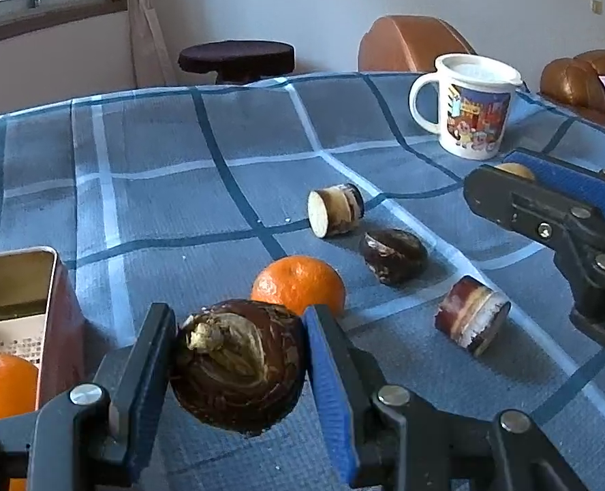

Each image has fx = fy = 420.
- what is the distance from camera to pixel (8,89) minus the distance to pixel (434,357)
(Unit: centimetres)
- 99.2 cm
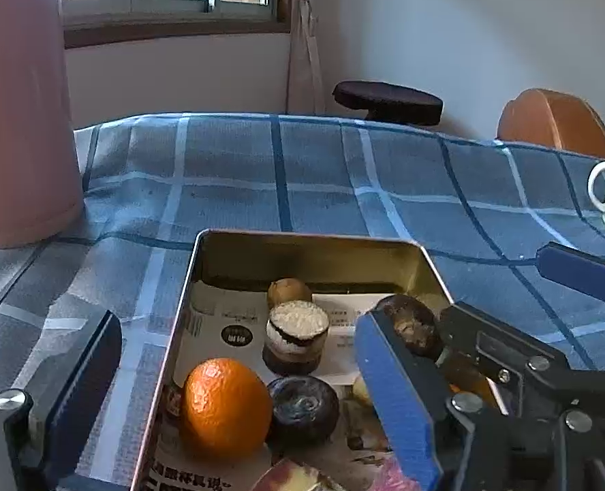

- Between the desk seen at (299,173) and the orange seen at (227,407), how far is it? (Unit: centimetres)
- 30.9 cm
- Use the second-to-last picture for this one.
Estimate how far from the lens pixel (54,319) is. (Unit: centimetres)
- 15.2 cm
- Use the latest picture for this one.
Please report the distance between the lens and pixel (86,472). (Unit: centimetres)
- 15.1 cm
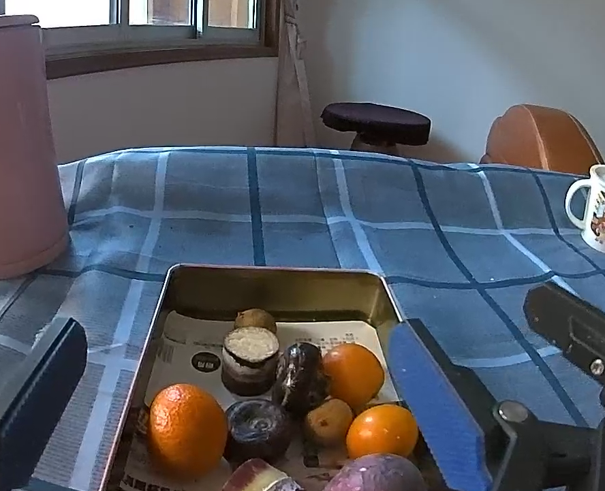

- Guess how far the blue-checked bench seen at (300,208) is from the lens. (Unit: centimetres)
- 45.4 cm
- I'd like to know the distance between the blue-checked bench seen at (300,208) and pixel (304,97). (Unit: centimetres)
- 219.6 cm
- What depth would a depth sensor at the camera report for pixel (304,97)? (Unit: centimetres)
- 247.4 cm
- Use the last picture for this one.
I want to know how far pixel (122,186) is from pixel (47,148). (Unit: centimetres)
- 11.2 cm
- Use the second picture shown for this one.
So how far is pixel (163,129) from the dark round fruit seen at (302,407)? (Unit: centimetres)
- 35.1 cm
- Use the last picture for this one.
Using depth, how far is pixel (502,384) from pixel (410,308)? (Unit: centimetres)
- 10.0 cm
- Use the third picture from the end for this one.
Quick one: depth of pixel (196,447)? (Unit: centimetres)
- 15.8 cm
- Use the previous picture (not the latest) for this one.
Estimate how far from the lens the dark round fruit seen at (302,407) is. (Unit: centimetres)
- 18.0 cm
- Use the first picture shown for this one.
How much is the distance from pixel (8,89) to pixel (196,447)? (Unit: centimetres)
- 161.3 cm
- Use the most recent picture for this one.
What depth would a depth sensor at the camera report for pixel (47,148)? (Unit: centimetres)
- 32.6 cm
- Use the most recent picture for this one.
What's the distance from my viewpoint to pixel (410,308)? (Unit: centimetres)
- 33.2 cm
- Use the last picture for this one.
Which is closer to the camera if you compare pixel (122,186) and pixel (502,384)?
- pixel (502,384)
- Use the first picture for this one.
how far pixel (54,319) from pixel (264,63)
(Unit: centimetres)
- 203.7 cm
